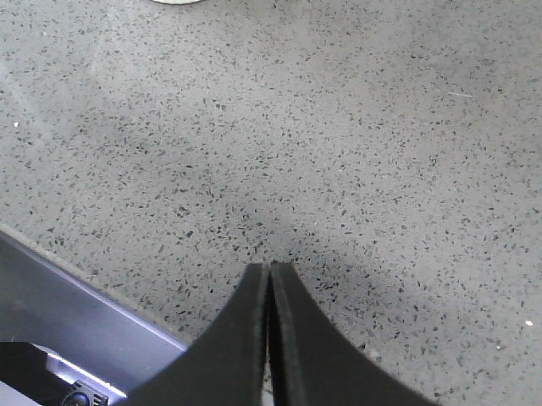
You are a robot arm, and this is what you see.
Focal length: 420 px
1. what is distance of the spot at 273,353 to the camera
Tell me briefly.
The camera is 9.8 centimeters from the spot at 273,353.
2. what is distance of the spot at 393,242 to the camera
Tell me briefly.
The camera is 21.6 centimeters from the spot at 393,242.
3. what is distance of the spot at 104,292 to the camera
Tell me briefly.
The camera is 19.4 centimeters from the spot at 104,292.
4. what is distance of the spot at 106,378 to the camera
Tell me briefly.
The camera is 18.6 centimeters from the spot at 106,378.
5. what is distance of the spot at 229,43 to the camera
Tell me briefly.
The camera is 26.4 centimeters from the spot at 229,43.
6. what is distance of the spot at 424,392 to the camera
Tell me briefly.
The camera is 18.6 centimeters from the spot at 424,392.
